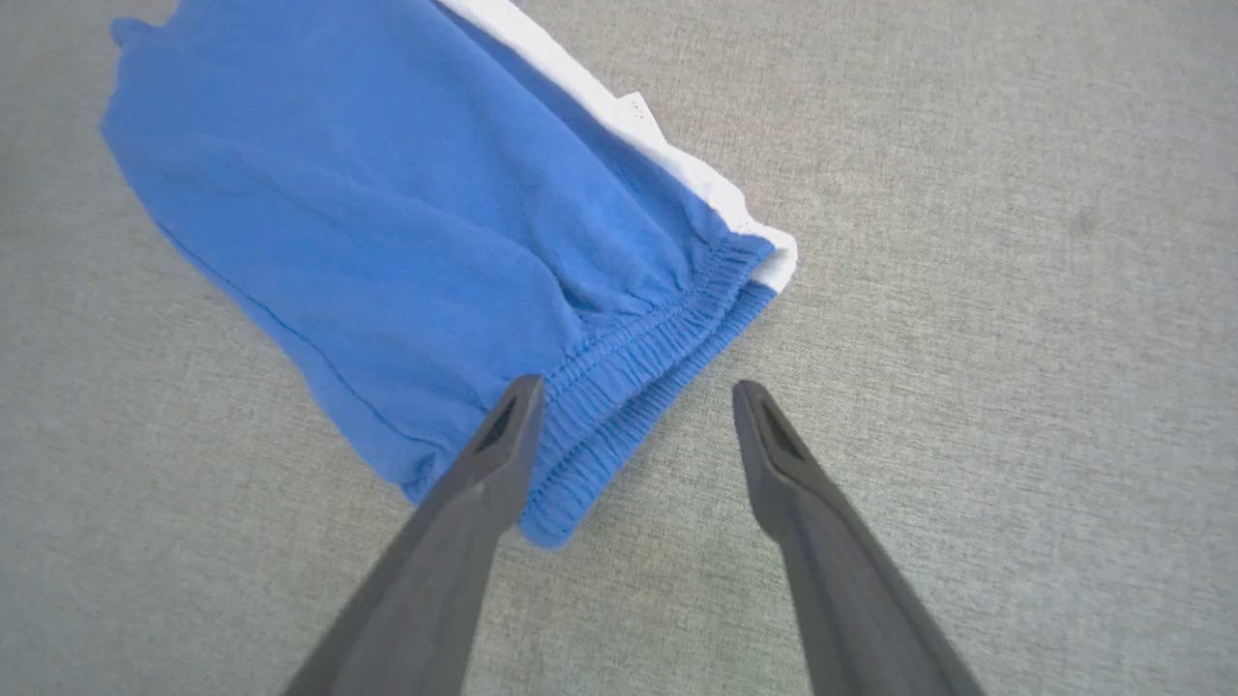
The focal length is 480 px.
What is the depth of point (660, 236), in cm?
15.0
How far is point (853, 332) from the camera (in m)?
0.15
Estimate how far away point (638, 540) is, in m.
0.14
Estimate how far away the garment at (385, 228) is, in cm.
17.8
